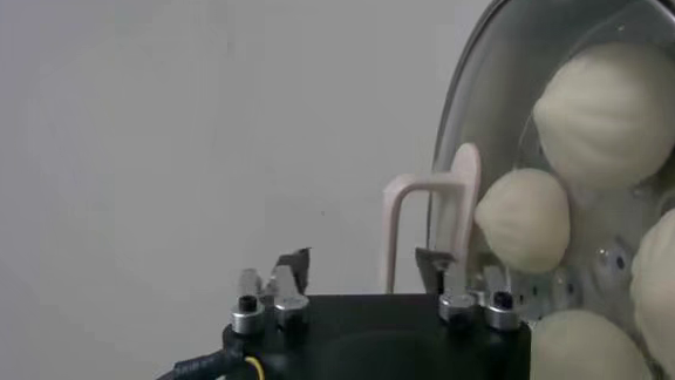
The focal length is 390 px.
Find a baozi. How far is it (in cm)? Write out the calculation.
Location: (607, 99)
Opposite edges: (589, 48), (635, 185)
Span in pixels = √((635 − 589)² + (185 − 48)²) = 145 px
Physical span ≈ 7.3 cm
Depth = focal length × physical span / span in pixels = 390 × 7.3 / 145 = 19.6 cm
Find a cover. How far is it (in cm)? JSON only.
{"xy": [516, 101], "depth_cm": 29.1}
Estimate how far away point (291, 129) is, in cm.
53.1
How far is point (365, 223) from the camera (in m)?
0.555
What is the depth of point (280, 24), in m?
0.508
